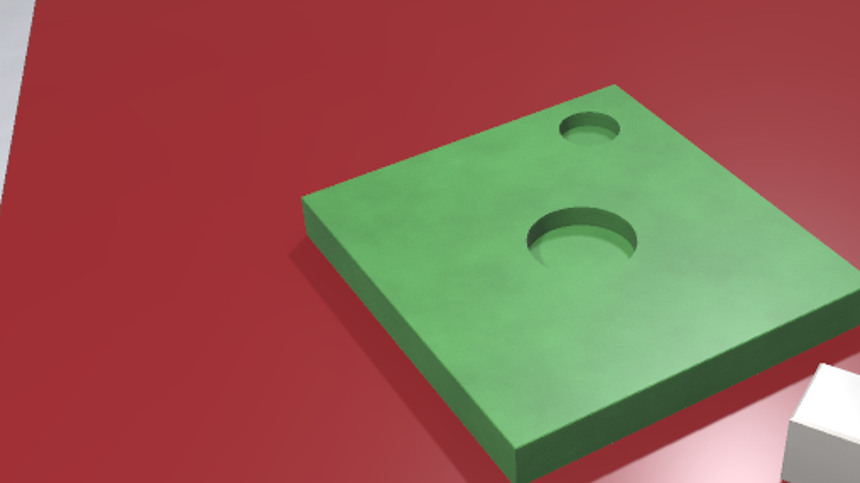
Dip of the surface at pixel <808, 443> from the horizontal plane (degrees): 90
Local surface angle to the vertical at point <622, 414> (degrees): 0
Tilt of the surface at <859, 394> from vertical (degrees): 90
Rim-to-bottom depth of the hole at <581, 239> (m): 0.012
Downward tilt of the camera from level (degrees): 38
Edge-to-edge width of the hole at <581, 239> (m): 0.054
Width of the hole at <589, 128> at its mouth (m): 0.033
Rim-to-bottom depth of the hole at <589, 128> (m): 0.009
